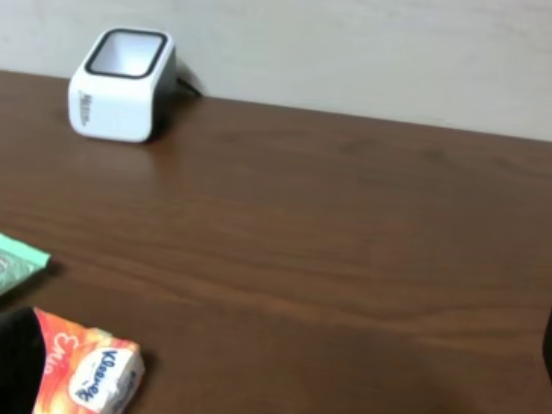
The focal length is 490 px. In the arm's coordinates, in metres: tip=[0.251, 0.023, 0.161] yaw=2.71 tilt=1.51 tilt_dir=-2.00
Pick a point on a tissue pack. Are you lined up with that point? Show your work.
Tissue pack: at (87, 378)
Spot straight below the gripper: below the image
Error right in the image ~ -0.092 m
Error up in the image ~ 0.095 m
Image right, in the arm's axes = (cos(yaw), sin(yaw)) = (cos(2.71), sin(2.71)) = (-0.908, 0.418)
Image up, in the arm's axes = (-sin(yaw), cos(yaw)) = (-0.418, -0.908)
Move = error right * image right + error up * image up = -0.092 * (-0.908, 0.418) + 0.095 * (-0.418, -0.908) = (0.044, -0.125) m
New position = tip + move = (0.251, 0.023) + (0.044, -0.125) = (0.295, -0.102) m
Distance to move = sqrt(0.044**2 + (-0.125)**2) = 0.133 m
Lined up (within 0.02 m)? 0.133 >= 0.02, so no
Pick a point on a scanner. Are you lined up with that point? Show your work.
Scanner: at (122, 85)
Spot straight below the gripper: below the image
Error right in the image ~ -0.155 m
Error up in the image ~ 0.375 m
Image right, in the arm's axes = (cos(yaw), sin(yaw)) = (cos(2.71), sin(2.71)) = (-0.908, 0.418)
Image up, in the arm's axes = (-sin(yaw), cos(yaw)) = (-0.418, -0.908)
Move = error right * image right + error up * image up = -0.155 * (-0.908, 0.418) + 0.375 * (-0.418, -0.908) = (-0.016, -0.405) m
New position = tip + move = (0.251, 0.023) + (-0.016, -0.405) = (0.235, -0.382) m
Distance to move = sqrt((-0.016)**2 + (-0.405)**2) = 0.405 m
Lined up (within 0.02 m)? 0.405 >= 0.02, so no
